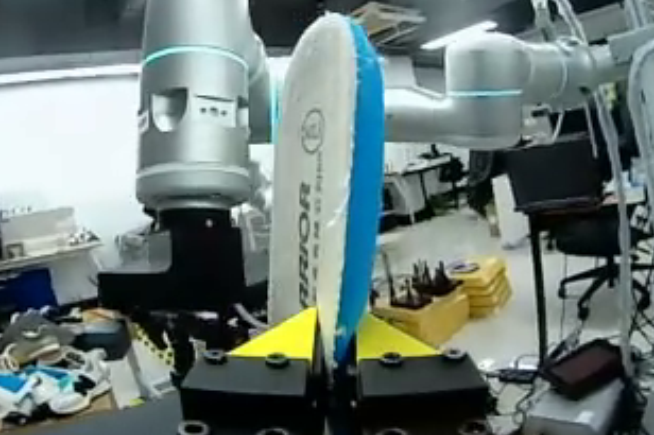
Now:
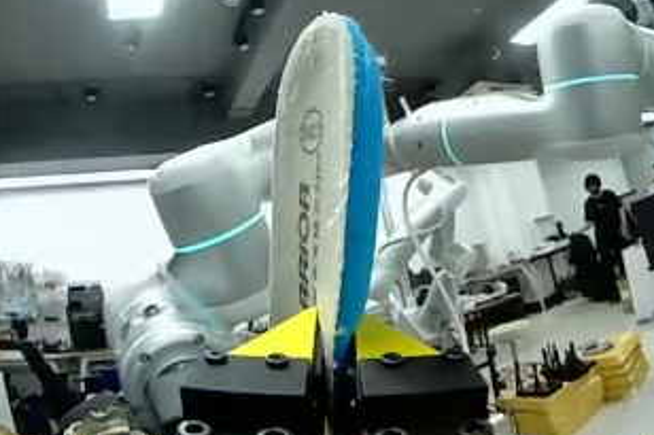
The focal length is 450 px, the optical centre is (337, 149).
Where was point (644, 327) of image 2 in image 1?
[508, 253]
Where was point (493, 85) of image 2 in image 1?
[385, 8]
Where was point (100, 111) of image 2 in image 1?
out of view
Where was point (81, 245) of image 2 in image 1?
out of view
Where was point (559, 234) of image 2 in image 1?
[432, 153]
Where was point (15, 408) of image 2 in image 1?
out of view
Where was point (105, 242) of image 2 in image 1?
out of view
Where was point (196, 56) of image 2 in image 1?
out of view
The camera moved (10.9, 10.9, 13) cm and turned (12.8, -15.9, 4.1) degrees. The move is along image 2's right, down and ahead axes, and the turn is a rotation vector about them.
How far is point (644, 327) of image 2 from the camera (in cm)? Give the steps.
Match in image 1: (508, 253)
Lens distortion: too large to triangulate
Depth by eye: about 272.6 cm
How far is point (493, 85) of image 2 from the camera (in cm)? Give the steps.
Match in image 1: (385, 8)
Lens distortion: too large to triangulate
Depth by eye: about 471.9 cm
